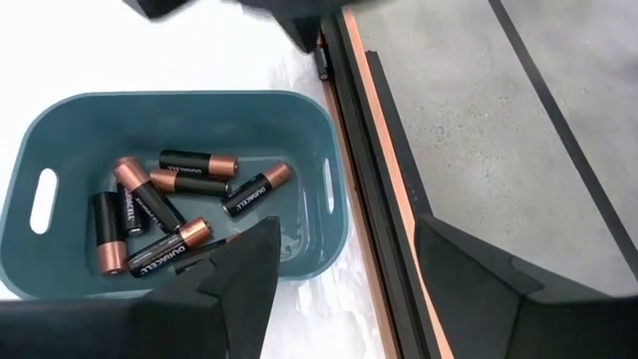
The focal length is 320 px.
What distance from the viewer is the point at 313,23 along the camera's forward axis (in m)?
0.232

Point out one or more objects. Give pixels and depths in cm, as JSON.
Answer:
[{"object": "blue bin", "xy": [60, 130], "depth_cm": 17.3}]

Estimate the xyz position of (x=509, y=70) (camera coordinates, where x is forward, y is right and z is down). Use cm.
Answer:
(148.0, 89.4, -50.2)

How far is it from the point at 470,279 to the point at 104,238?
198mm

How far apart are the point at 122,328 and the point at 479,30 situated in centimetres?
187.9

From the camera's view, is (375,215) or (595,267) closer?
(375,215)

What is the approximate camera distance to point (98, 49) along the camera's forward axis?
0.255 metres

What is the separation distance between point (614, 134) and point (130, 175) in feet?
6.276

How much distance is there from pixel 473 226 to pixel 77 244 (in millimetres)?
1201

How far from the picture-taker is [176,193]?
0.710 ft

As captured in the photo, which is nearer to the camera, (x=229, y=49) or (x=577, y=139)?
(x=229, y=49)

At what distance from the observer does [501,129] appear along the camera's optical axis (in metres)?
1.342

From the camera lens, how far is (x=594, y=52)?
1.623 metres

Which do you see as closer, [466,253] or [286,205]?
[466,253]

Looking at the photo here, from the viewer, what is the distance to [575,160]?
134.2 cm

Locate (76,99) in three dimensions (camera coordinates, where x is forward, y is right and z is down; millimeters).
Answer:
(169, -127, -42)

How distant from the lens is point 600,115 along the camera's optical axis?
57.48 inches

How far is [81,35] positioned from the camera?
0.258 metres
